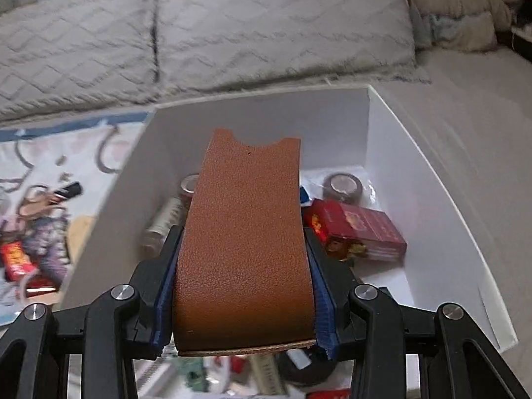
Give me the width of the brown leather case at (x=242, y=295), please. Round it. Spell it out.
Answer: Four centimetres.
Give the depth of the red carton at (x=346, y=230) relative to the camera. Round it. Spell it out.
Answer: Twenty-four centimetres.
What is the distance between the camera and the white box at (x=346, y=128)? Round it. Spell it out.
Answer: Thirty-six centimetres.
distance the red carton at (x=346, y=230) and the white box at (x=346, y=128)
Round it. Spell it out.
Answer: Sixteen centimetres.
